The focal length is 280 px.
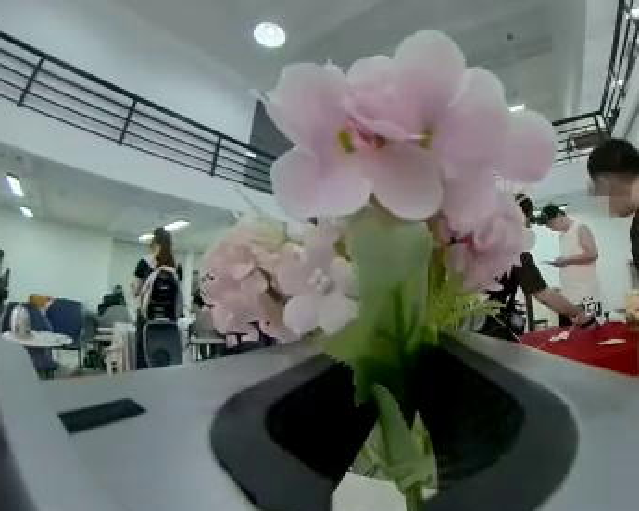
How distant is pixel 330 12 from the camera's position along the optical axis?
160.14 inches

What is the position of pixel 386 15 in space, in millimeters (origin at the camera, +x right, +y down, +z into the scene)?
(997, -4506, 3969)

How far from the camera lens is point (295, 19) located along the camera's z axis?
14.158 ft

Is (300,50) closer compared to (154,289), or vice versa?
(154,289)

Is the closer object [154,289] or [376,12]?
[154,289]

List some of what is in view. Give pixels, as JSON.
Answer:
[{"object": "flowers", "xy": [393, 149]}, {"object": "stems", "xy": [406, 445]}]

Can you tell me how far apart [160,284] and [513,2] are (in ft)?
21.878

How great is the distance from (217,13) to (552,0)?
21.257 ft

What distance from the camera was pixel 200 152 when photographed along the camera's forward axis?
447.8 cm

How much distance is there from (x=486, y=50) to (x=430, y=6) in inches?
68.89

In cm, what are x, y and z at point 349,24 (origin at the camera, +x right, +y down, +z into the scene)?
(31.0, -444.5, 432.1)

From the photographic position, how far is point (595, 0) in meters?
1.643

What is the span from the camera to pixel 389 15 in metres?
3.951

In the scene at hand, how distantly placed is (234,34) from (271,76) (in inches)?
52.25

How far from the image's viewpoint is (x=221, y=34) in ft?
15.158

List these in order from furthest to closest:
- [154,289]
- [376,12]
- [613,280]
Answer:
[376,12], [613,280], [154,289]

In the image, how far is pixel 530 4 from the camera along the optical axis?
277.3 cm

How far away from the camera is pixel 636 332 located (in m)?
0.799
